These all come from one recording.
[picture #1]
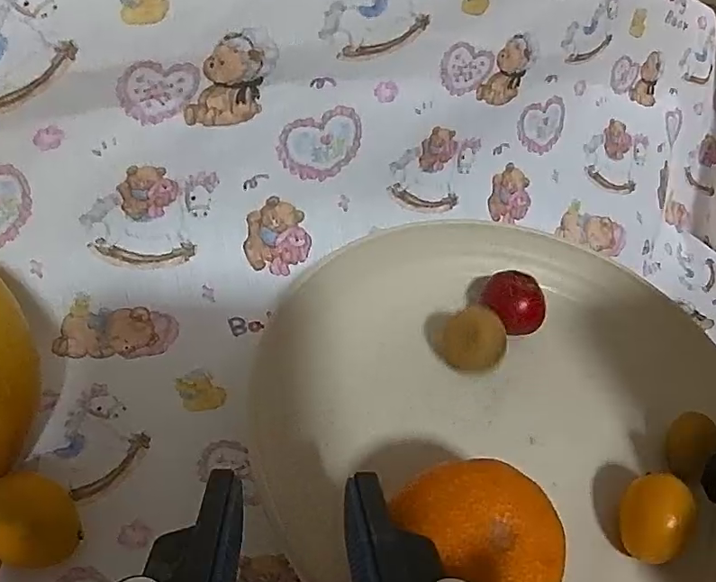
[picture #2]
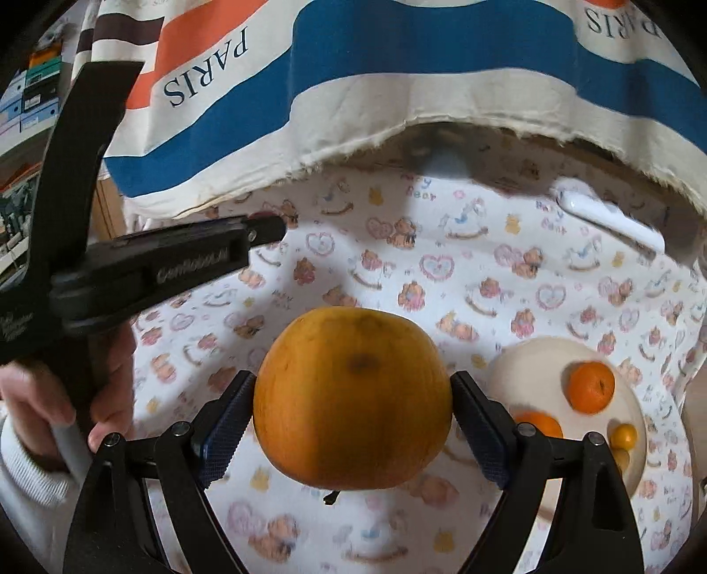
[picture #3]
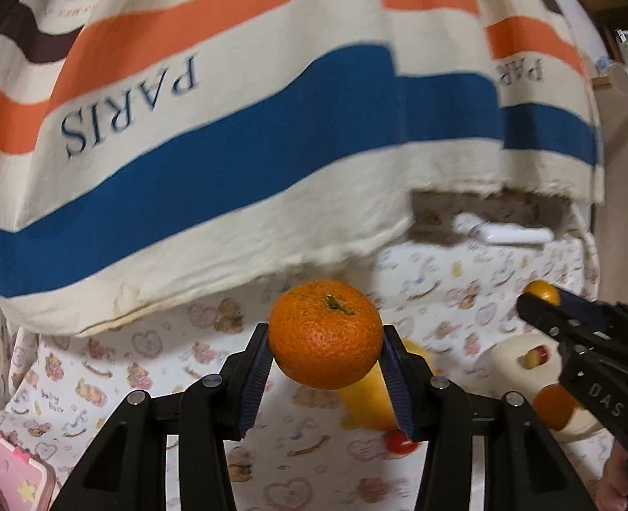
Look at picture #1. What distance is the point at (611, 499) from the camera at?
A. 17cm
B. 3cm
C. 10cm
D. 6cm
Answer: A.
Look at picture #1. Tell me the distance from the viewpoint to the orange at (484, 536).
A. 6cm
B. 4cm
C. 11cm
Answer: C.
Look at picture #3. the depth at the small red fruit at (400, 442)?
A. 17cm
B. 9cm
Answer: A.
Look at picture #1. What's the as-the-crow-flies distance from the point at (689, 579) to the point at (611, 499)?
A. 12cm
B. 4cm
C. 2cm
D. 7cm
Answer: B.
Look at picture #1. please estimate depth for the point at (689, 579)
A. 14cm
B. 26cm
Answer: A.
